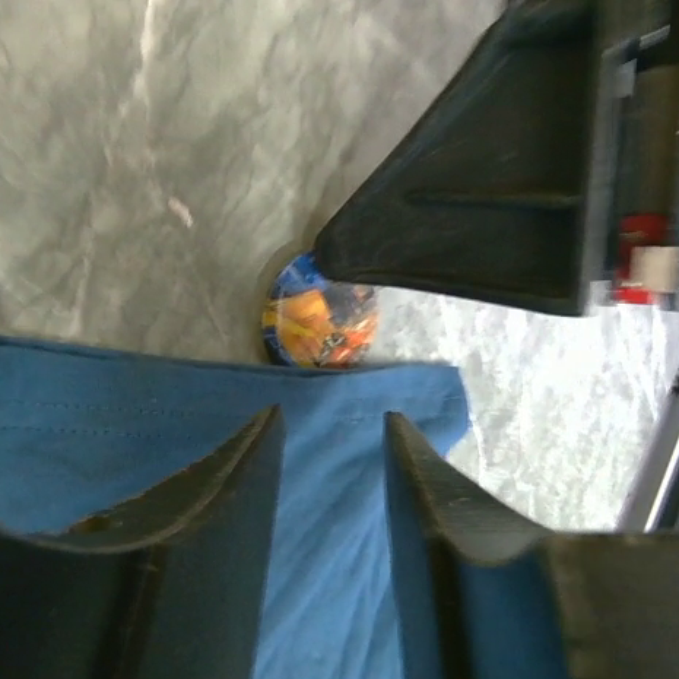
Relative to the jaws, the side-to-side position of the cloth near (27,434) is 3 in left.
